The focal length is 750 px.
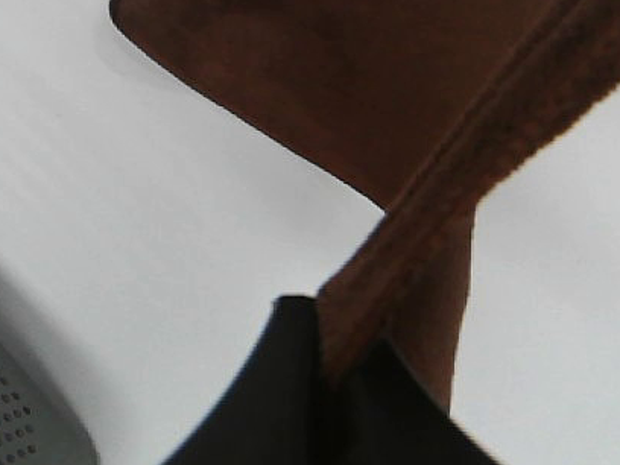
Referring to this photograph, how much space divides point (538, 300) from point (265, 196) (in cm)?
16.7

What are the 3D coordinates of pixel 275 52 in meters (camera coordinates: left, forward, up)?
(0.020, 0.435, 0.106)

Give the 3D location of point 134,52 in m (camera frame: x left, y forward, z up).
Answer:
(0.111, 0.466, 0.114)

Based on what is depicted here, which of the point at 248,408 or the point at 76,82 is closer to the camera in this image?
the point at 248,408

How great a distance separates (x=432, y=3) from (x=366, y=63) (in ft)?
0.159

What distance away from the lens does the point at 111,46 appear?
46.9cm

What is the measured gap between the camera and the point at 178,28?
45.5cm

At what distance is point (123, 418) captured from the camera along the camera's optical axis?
0.460 metres

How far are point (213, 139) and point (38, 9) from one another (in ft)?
0.481

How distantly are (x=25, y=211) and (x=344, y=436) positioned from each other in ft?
1.402

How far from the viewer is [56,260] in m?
0.470

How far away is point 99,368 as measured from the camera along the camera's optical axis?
46.3cm

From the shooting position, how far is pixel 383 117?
0.421 meters

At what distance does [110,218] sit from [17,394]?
111 mm

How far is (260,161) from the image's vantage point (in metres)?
0.451

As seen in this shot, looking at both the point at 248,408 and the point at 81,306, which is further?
the point at 81,306

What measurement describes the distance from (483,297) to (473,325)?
1.7 centimetres

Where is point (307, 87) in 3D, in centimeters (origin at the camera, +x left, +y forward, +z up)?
(0.1, 43.2, 8.5)

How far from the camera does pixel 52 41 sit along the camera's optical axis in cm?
47.5

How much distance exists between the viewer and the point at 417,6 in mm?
402
